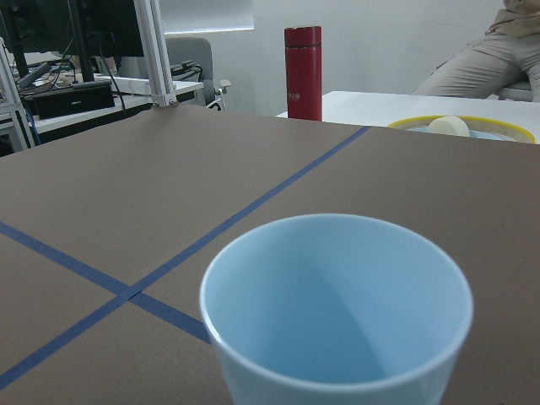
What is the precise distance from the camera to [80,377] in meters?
0.199

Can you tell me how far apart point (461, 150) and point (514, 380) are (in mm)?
314

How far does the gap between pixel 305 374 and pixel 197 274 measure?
125 millimetres

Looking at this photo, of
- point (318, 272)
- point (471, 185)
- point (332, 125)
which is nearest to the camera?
point (318, 272)

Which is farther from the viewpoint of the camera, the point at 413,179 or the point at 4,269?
the point at 413,179

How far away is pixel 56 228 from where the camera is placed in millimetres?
346

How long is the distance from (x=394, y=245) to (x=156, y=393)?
13.3 centimetres

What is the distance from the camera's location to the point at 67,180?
0.449m

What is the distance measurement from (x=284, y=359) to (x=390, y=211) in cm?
20.1

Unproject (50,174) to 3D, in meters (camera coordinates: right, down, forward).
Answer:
(-0.264, -0.036, 0.470)

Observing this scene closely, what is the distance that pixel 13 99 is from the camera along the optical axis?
1043mm

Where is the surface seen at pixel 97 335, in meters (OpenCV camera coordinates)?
(-0.099, 0.075, 0.224)

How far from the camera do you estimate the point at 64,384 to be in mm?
196

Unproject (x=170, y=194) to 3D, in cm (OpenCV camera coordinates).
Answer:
(-9.9, -1.0, 39.3)

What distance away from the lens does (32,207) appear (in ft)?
1.279

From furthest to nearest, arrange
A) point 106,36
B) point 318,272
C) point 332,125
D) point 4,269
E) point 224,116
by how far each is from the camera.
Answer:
point 106,36 > point 224,116 > point 332,125 > point 4,269 > point 318,272

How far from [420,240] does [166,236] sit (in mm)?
231

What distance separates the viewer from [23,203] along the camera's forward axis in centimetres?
40.0

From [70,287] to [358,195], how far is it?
0.246m

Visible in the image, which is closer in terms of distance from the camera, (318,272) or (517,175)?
(318,272)

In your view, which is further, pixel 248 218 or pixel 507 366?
pixel 248 218

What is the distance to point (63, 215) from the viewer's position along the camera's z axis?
1.211 feet

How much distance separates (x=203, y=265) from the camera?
27.9cm
